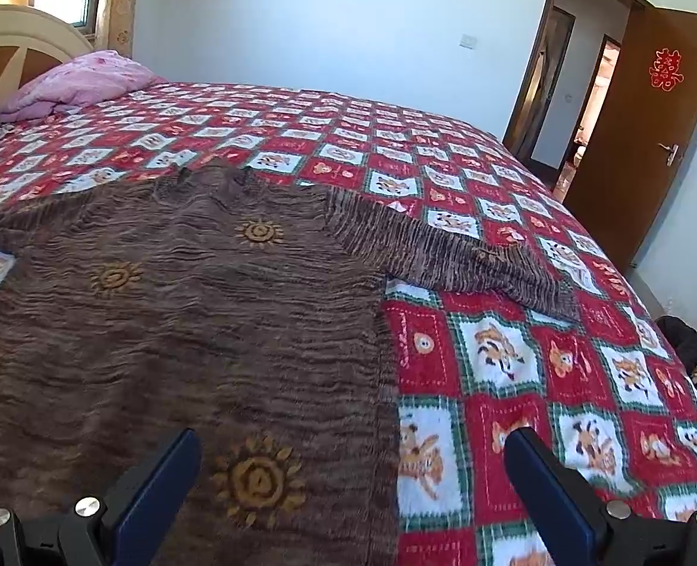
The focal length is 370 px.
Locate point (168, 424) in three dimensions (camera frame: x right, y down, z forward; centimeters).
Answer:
(-11.4, 8.6, 19.6)

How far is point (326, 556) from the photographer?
157 mm

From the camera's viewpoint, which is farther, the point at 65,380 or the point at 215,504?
the point at 65,380

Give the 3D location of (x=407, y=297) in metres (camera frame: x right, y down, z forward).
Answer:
(0.053, 0.013, 0.327)

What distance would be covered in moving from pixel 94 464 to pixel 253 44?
241.9 centimetres

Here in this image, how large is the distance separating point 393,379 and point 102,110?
1.18 meters

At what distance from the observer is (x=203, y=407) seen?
210 millimetres

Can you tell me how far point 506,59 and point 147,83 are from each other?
81.87 inches

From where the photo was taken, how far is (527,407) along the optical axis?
250 millimetres

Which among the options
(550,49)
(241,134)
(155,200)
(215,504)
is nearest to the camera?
(215,504)

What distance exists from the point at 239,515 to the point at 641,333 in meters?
0.50

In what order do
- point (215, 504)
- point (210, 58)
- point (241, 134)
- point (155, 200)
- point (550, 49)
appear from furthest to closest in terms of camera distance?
point (550, 49)
point (210, 58)
point (241, 134)
point (155, 200)
point (215, 504)

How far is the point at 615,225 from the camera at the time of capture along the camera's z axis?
6.603 feet

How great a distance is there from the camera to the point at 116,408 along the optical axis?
0.19 meters

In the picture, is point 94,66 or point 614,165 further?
point 614,165

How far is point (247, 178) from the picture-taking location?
0.46 m

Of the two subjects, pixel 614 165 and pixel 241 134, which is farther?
pixel 614 165

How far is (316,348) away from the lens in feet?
0.86

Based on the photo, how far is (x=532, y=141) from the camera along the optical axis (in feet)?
11.93

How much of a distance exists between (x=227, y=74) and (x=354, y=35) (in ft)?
2.72

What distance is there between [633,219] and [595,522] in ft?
8.43

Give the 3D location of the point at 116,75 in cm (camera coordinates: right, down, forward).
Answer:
(-90.3, -85.4, 105.7)

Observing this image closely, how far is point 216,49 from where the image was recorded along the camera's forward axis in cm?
188.9
